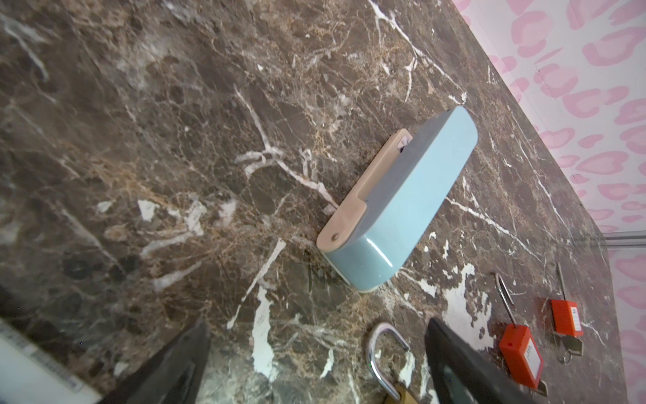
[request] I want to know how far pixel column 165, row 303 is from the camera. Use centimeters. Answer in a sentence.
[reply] Seen from the camera, pixel column 165, row 303 lies at a depth of 11.4 cm.
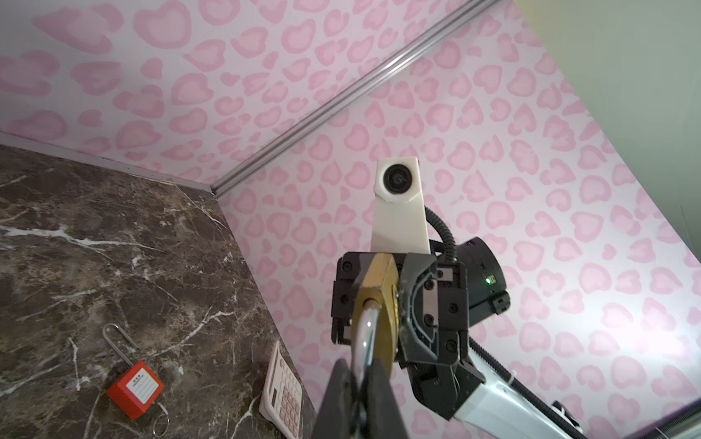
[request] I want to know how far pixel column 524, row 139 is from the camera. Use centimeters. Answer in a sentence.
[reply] Seen from the camera, pixel column 524, row 139 lies at a depth of 71.0 cm.
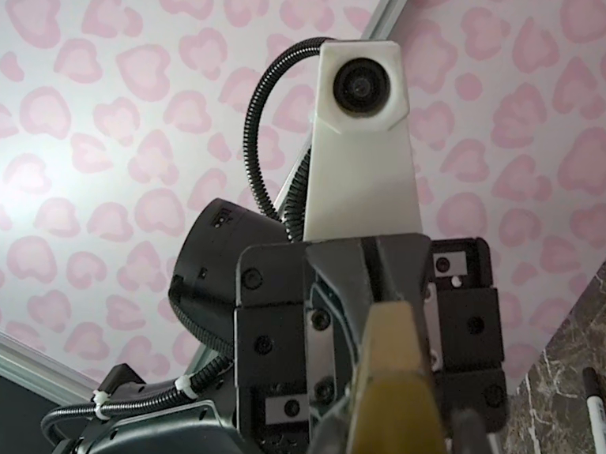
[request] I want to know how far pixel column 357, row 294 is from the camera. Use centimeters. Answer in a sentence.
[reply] Seen from the camera, pixel column 357, row 294 lies at a depth of 15.7 cm.
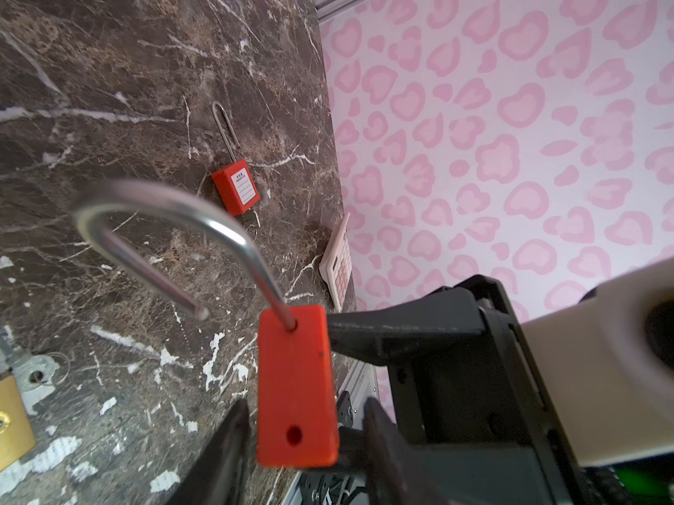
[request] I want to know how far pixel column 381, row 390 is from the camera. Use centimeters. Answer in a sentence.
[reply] Seen from the camera, pixel column 381, row 390 lies at a depth of 79.9 cm.
